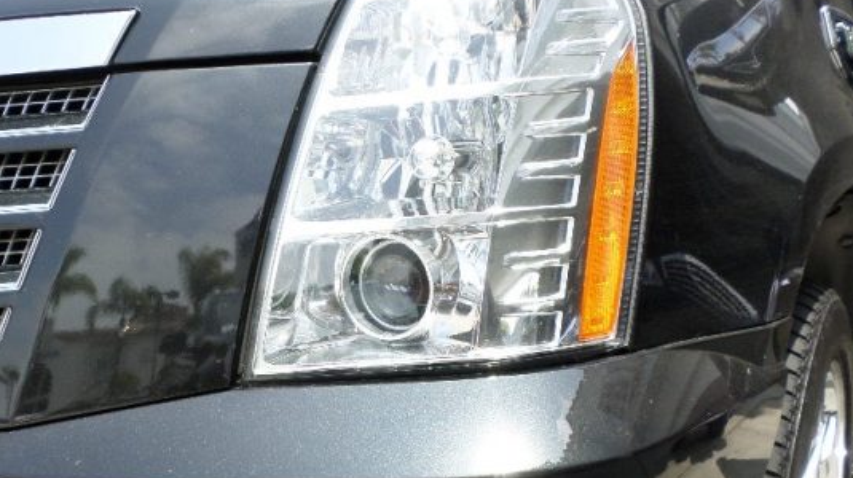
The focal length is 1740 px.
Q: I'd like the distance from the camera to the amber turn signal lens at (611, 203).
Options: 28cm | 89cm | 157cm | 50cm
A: 157cm
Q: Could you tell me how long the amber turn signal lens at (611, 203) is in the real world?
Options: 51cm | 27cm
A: 27cm
